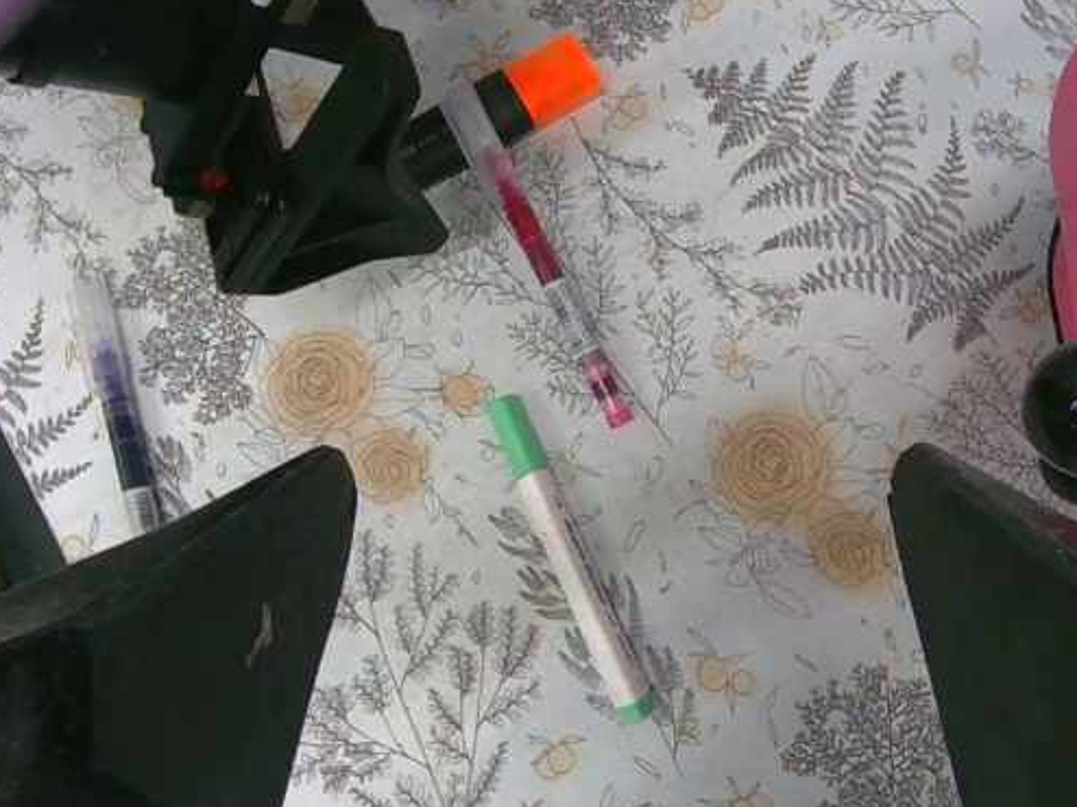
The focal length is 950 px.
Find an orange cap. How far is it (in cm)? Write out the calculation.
Position in the image: (557, 79)
Edge pixels: (521, 98), (591, 59)
Apparent size = √((591 - 521)² + (98 - 59)²) = 80 px
Physical size ≈ 3.2 cm
Depth = focal length · physical size / apparent size = 950 · 3.2 / 80 = 38.0 cm
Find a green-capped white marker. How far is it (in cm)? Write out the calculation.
Position in the image: (613, 655)
Edge pixels: (497, 400), (642, 718)
Apparent size = √((642 - 497)² + (718 - 400)²) = 349 px
Physical size ≈ 12.2 cm
Depth = focal length · physical size / apparent size = 950 · 12.2 / 349 = 33.2 cm
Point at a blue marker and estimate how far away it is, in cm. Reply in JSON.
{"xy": [99, 334], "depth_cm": 35.0}
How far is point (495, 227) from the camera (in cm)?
37.0
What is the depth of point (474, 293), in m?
0.363
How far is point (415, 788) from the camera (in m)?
0.322
